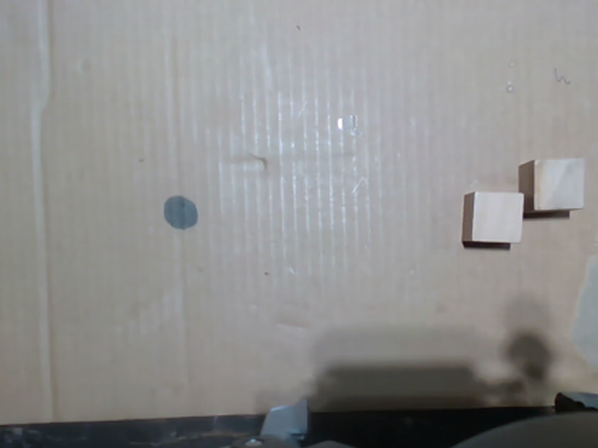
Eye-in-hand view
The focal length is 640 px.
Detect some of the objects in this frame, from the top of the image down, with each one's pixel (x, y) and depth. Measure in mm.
wooden cube: [545, 184], 385 mm
wooden cube: [488, 217], 389 mm

